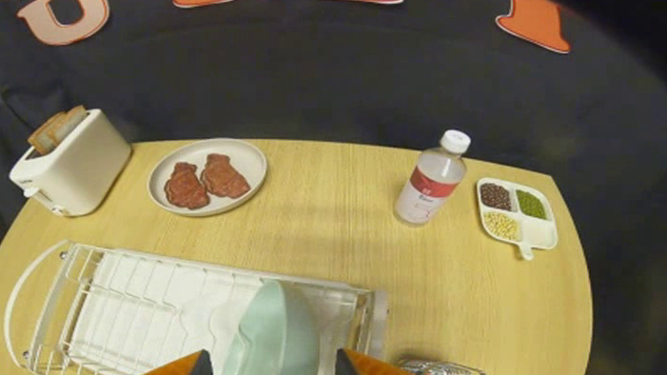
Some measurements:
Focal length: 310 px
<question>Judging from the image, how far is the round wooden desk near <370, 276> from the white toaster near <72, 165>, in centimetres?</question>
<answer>Around 46.8 cm, point to point.</answer>
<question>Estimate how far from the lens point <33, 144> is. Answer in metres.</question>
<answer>It's 0.313 m away.</answer>
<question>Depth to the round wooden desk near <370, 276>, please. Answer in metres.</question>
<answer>0.376 m or so.</answer>
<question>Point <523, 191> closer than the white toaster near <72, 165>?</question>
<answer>No</answer>
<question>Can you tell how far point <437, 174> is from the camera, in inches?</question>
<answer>Depth: 13.5 in.</answer>
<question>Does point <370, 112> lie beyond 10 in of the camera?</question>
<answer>Yes</answer>
